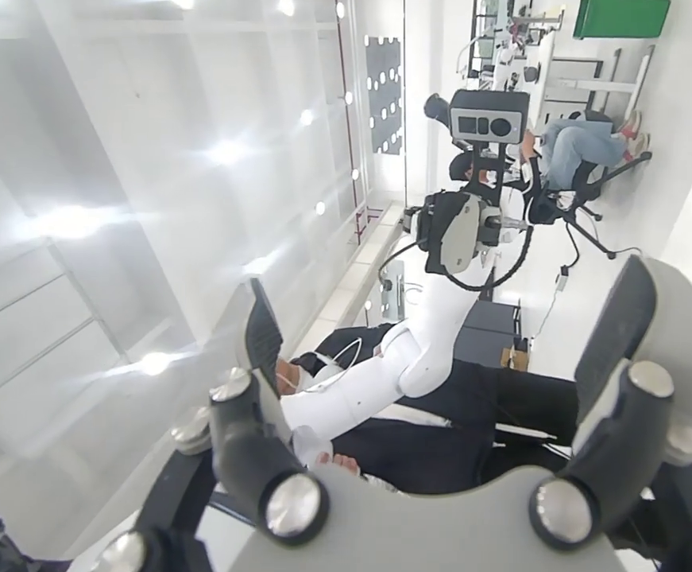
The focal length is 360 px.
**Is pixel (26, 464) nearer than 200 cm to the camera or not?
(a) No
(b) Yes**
(a)

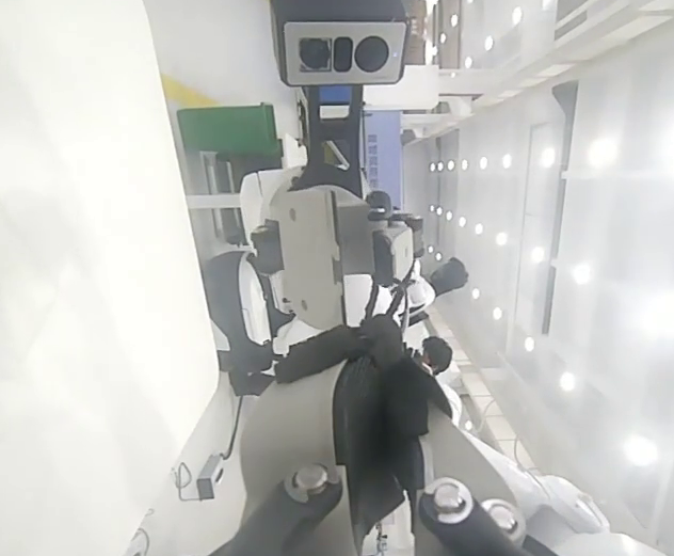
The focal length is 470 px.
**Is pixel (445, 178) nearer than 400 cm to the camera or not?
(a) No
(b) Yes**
(a)

